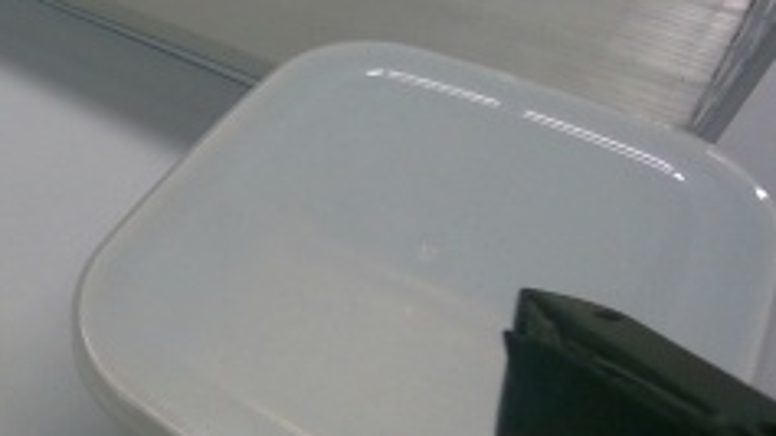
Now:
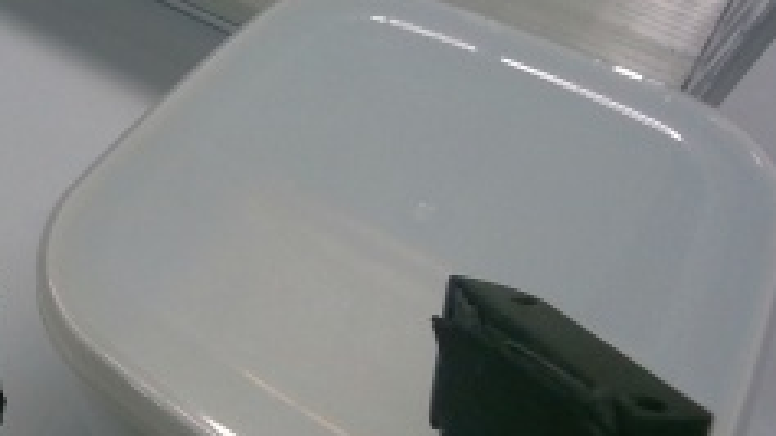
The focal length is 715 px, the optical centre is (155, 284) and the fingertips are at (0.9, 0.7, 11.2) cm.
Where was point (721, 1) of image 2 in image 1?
[731, 27]
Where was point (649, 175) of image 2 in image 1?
[649, 209]
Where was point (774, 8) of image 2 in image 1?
[770, 35]
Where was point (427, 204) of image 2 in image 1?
[430, 247]
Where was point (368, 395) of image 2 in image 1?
[399, 433]
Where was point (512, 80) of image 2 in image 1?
[517, 126]
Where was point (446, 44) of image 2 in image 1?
[455, 92]
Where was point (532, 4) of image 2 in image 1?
[540, 44]
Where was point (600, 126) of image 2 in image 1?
[602, 166]
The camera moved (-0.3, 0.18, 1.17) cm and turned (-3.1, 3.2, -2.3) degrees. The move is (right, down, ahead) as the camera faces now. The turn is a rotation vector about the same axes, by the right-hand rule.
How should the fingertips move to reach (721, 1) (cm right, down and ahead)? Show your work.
In image 1: (731, 27)
Lens distortion: small
Without the rotation = (731, 27) rotated by (3.1, -3.2, 2.3) degrees = (689, 17)
Shift in x = 689 - 721 = -32 px
Pixels from centre = 689 - 155 = 534 px
Depth = (focal length * move right - pixels from centre * move ahead) / shift = (715 * (-0.3) - 534 * 1.17) / (-32) = (-214.5 - 624.78) / (-32) = -839.28 / (-32) = 26.2 cm
Right of the camera: about 21.0 cm
Down from the camera: about -10.5 cm
Offset = (right, down, depth) - fingertips = (21.0, -10.5, 26.2) - (0.9, 0.7, 11.2) = (20.1, -11.2, 15.0) cm
Between the fingers? no
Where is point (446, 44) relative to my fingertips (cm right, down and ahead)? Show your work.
In image 1: (455, 92)
Lens distortion: small
Without the rotation = (455, 92) rotated by (3.1, -3.2, 2.3) degrees = (421, 66)
Shift in x = 421 - 446 = -25 px
Pixels from centre = 421 - 155 = 266 px
Depth = (focal length * move right - pixels from centre * move ahead) / shift = (715 * (-0.3) - 266 * 1.17) / (-25) = (-214.5 - 311.22) / (-25) = -525.72 / (-25) = 21.0 cm
Right of the camera = (x - centre x) * depth / focal length = (446 - 155) * 21.0 / 715 = 8.5 cm
Down from the camera = (y - centre y) * depth / focal length = (44 - 284) * 21.0 / 715 = -7.0 cm
Offset = (right, down, depth) - fingertips = (8.5, -7.0, 21.0) - (0.9, 0.7, 11.2) = (7.6, -7.7, 9.8) cm
Between the fingers? no
